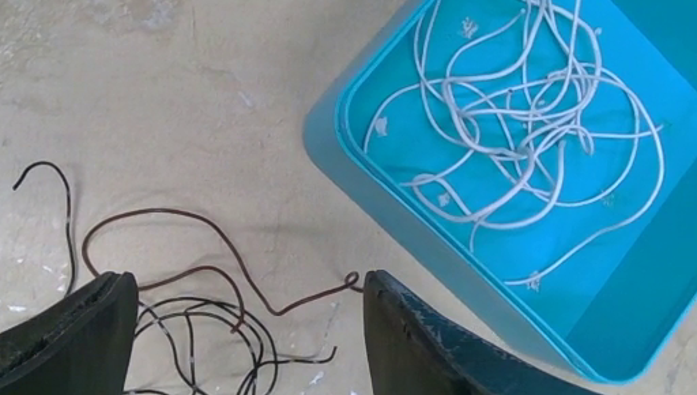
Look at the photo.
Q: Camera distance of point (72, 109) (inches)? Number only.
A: 10.0
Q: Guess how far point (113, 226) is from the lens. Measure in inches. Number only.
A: 10.2
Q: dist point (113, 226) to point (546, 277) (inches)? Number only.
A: 8.9
